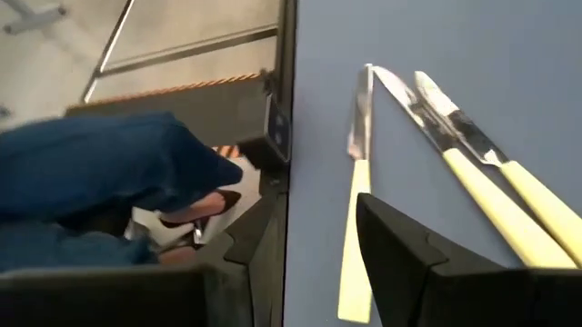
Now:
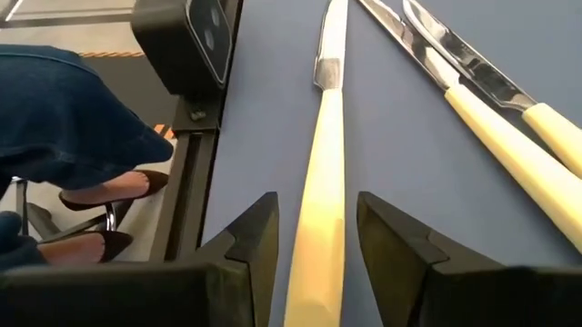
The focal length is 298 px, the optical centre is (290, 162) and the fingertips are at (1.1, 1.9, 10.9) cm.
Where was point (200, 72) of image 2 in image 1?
[273, 157]
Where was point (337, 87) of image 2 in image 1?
[365, 158]
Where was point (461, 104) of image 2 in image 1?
[453, 163]
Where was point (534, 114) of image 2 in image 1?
[506, 169]
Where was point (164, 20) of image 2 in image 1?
[253, 137]
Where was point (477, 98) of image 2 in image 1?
[465, 158]
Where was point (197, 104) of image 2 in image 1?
[273, 173]
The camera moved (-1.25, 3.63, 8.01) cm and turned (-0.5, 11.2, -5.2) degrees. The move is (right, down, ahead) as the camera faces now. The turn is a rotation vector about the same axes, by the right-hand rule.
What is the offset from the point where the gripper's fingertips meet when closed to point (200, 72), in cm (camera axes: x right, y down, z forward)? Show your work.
In image 1: (273, 157)
Lens distortion: small
With the camera's turn undone = (273, 157) rotated by (0.5, -11.2, 5.2) degrees = (214, 150)
Shift in y = 150 - 72 = 78 px
Pixels from centre = 150 - 162 = -12 px
Depth = (focal length * move down - pixels from centre * move ahead) / shift = (298 * 3.63 - (-12) * 8.01) / 78 = (1081.74 - (-96.12)) / 78 = 1177.86 / 78 = 15.1 cm
Right of the camera = (x - centre x) * depth / focal length = (200 - 290) * 15.1 / 298 = -4.6 cm
Down from the camera = (y - centre y) * depth / focal length = (72 - 162) * 15.1 / 298 = -4.6 cm
Offset = (right, down, depth) - fingertips = (-4.6, -4.6, 15.1) - (1.1, 1.9, 10.9) = (-5.7, -6.5, 4.2) cm
Would closing now pinch that exact spot? no
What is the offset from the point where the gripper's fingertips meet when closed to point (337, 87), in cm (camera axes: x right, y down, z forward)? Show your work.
In image 1: (365, 158)
Lens distortion: small
With the camera's turn undone = (365, 158) rotated by (0.5, -11.2, 5.2) degrees = (305, 160)
Shift in y = 160 - 87 = 73 px
Pixels from centre = 160 - 162 = -2 px
Depth = (focal length * move down - pixels from centre * move ahead) / shift = (298 * 3.63 - (-2) * 8.01) / 73 = (1081.74 - (-16.02)) / 73 = 1097.76 / 73 = 15.0 cm
Right of the camera = (x - centre x) * depth / focal length = (337 - 290) * 15.0 / 298 = 2.4 cm
Down from the camera = (y - centre y) * depth / focal length = (87 - 162) * 15.0 / 298 = -3.8 cm
Offset = (right, down, depth) - fingertips = (2.4, -3.8, 15.0) - (1.1, 1.9, 10.9) = (1.3, -5.7, 4.1) cm
Would closing now pinch that exact spot? no
